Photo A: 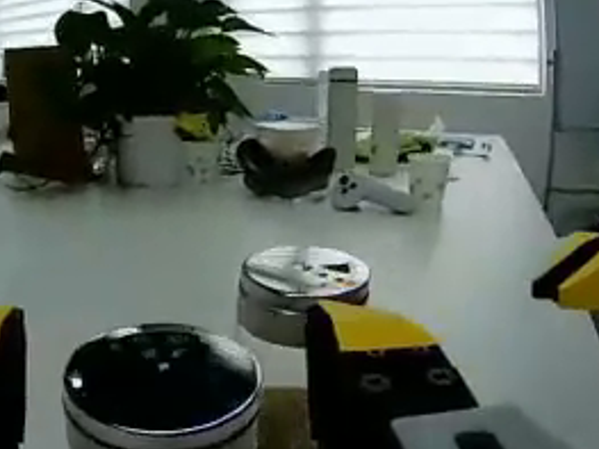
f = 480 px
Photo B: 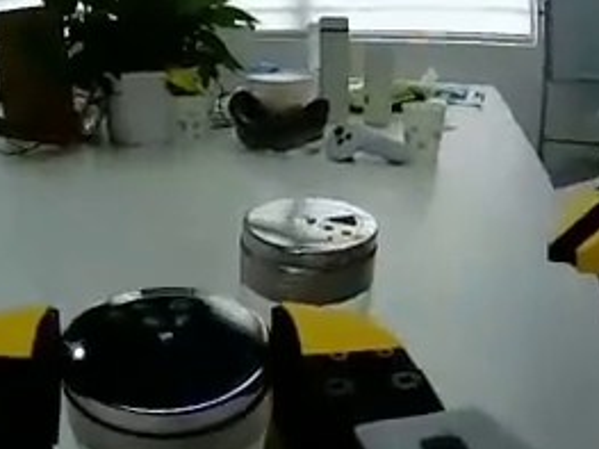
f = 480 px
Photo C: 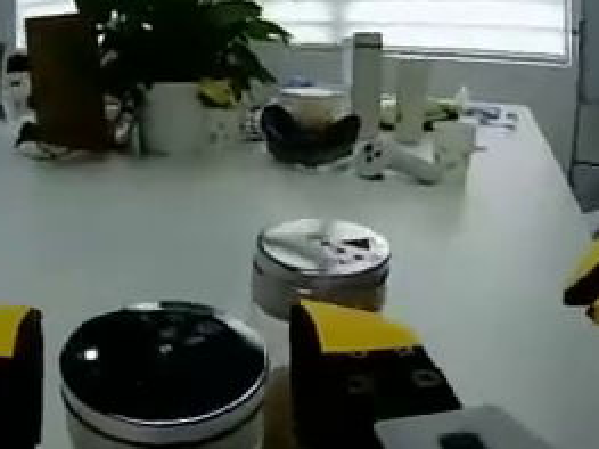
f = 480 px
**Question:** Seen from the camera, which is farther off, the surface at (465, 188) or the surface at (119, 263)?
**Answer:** surface at (465, 188)

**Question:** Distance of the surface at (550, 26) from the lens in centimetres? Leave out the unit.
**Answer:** 181.2

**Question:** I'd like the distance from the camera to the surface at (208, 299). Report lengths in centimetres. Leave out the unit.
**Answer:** 36.9

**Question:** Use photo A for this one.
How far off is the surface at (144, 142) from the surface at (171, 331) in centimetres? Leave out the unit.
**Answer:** 67.4

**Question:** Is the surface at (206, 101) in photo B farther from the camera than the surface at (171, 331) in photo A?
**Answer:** yep

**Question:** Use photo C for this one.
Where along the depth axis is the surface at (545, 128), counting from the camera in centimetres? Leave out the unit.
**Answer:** 192.6

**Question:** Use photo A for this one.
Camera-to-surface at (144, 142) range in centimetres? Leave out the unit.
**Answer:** 75.4

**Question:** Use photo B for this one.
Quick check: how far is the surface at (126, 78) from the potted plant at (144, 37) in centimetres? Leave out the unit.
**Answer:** 7.8

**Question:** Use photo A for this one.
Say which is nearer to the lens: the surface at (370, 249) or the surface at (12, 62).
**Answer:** surface at (370, 249)

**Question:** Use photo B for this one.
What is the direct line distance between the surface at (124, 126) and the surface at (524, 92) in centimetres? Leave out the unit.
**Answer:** 181.9

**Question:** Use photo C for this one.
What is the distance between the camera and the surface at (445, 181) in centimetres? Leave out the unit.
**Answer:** 69.4

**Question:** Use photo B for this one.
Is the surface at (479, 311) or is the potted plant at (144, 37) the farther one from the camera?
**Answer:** potted plant at (144, 37)

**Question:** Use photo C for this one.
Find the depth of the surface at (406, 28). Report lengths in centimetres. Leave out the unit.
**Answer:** 209.7

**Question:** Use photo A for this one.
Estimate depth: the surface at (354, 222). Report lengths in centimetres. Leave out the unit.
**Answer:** 67.3

